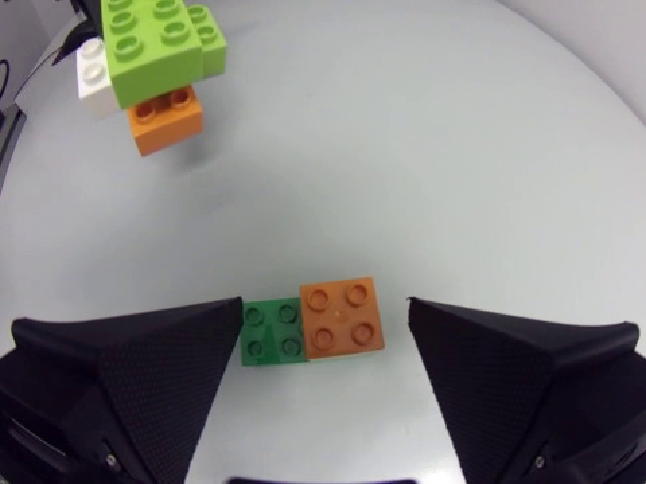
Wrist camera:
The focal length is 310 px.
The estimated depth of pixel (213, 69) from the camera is 10.4 centimeters.
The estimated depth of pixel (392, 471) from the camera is 12.2 centimeters.
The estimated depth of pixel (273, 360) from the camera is 13.2 centimeters.
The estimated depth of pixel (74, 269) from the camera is 17.3 centimeters.
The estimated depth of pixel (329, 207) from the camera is 18.8 centimeters.
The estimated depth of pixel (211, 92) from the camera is 24.6 centimeters.
